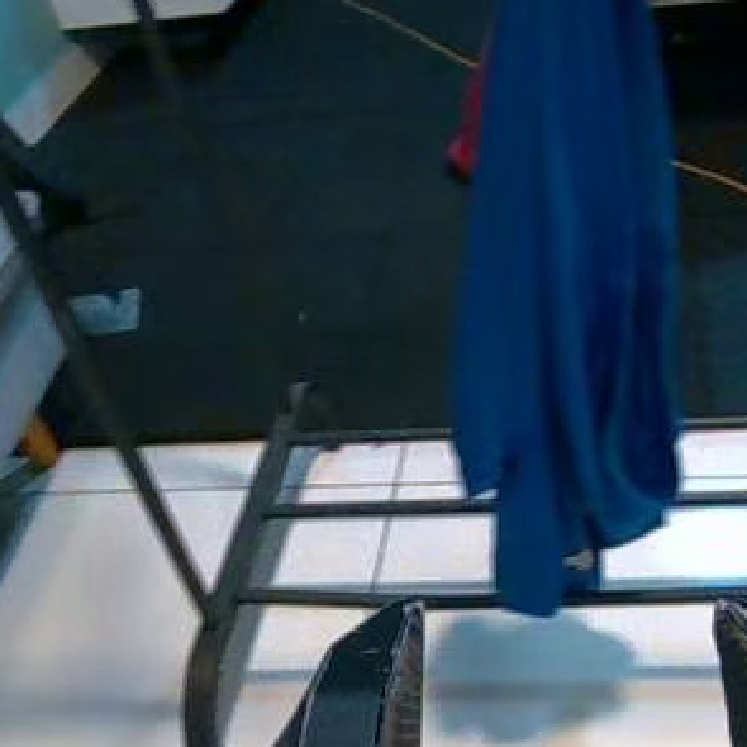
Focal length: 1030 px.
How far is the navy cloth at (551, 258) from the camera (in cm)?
63.3
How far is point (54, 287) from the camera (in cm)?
67.5
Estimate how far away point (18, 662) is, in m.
1.06
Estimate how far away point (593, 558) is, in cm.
85.1
